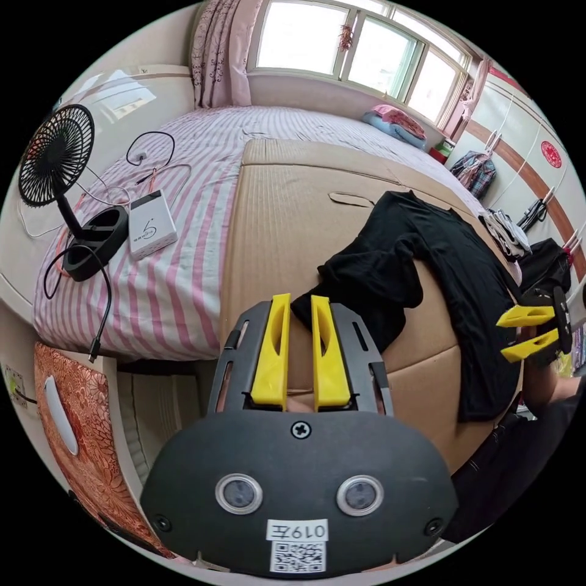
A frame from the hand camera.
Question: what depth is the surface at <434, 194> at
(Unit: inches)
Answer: Roughly 22.6 in.

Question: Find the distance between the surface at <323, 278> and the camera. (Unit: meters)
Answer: Roughly 0.259 m.

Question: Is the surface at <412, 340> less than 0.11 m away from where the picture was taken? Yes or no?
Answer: no

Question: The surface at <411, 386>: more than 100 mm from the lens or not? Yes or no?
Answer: yes

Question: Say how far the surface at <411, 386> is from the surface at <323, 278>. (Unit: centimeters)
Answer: Around 22.2 cm.

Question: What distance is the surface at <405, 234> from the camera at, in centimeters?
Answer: It's about 35.2 cm away.

